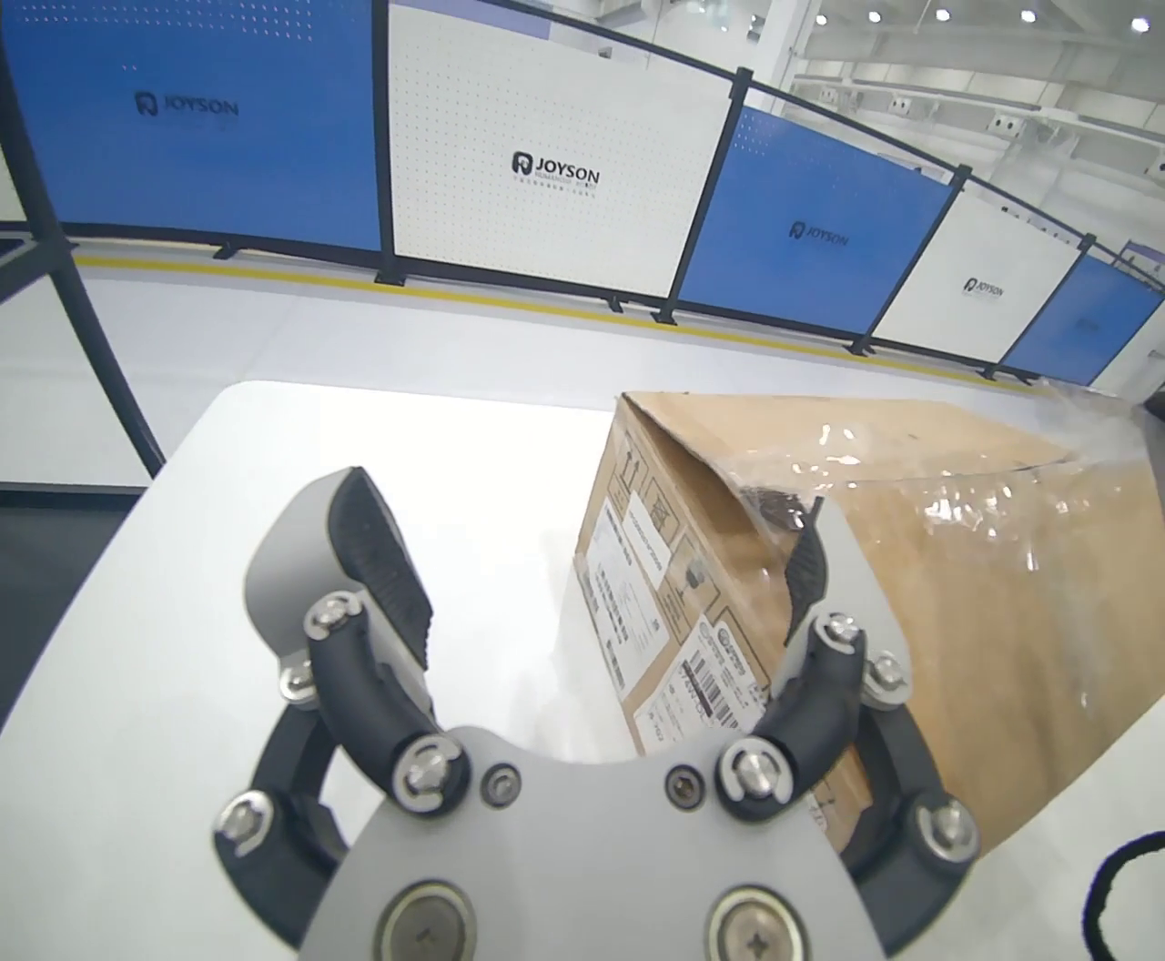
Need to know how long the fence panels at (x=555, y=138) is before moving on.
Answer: 1.46 m
